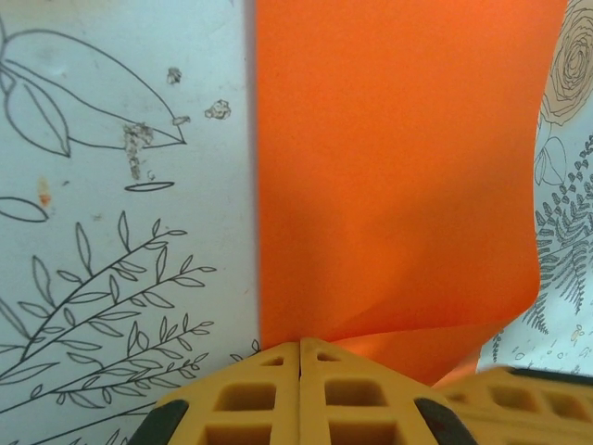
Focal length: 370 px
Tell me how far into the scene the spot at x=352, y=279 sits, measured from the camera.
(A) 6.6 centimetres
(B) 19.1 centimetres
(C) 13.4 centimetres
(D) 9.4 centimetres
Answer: D
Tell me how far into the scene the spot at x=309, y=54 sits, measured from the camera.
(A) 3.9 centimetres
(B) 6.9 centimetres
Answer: B
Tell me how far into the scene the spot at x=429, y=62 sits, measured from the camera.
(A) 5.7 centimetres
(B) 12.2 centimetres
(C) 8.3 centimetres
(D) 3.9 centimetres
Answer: C
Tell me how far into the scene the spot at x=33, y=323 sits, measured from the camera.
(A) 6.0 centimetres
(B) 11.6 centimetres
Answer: A
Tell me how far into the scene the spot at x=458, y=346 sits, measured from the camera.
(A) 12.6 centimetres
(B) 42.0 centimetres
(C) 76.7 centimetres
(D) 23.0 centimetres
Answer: A
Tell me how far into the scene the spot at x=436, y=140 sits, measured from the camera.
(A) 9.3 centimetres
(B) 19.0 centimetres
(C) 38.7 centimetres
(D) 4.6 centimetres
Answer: A
